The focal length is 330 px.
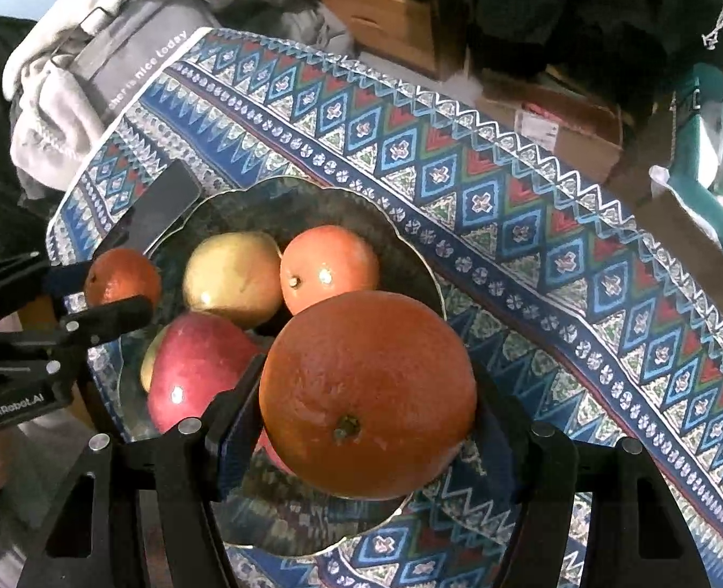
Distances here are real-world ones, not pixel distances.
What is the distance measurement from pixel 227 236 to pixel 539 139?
0.50 m

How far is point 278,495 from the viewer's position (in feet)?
0.66

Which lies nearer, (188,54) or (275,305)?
(275,305)

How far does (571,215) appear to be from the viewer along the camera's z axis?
0.18m

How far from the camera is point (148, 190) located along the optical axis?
0.29 m

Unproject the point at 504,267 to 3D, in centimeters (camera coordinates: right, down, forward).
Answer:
(9.0, -1.6, 19.6)

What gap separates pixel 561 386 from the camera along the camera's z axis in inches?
6.19

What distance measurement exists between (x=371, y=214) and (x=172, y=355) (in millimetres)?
127

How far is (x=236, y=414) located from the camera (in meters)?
0.08

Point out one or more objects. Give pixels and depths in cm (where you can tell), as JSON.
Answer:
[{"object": "dark glass bowl", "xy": [251, 205]}, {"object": "yellow-green apple", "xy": [232, 277], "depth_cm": 18.3}, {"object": "black phone", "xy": [165, 202], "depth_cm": 27.9}, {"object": "red apple", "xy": [197, 366], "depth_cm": 13.1}, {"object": "larger orange", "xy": [369, 393], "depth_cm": 7.5}]

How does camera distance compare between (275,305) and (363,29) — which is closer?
(275,305)

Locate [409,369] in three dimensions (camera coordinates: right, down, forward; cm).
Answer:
(1.1, 1.8, 7.7)

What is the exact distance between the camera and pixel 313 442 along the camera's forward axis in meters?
0.07

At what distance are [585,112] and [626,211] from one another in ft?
1.36

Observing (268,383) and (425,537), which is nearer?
(268,383)

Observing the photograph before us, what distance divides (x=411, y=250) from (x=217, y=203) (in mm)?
145

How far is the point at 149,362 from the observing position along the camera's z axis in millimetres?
186

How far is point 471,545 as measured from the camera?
0.15 metres
